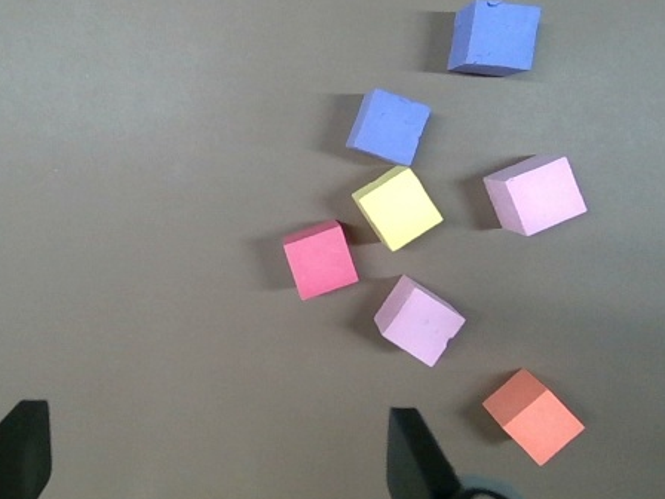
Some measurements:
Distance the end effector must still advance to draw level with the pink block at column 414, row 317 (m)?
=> 0.409
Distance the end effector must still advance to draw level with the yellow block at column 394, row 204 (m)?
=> 0.407
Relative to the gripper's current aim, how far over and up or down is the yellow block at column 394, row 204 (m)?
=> 0.146 right and 0.041 up
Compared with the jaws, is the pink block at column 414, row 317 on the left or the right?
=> right
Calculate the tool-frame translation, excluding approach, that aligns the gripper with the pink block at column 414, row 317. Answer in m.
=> 0.170 right and 0.073 down
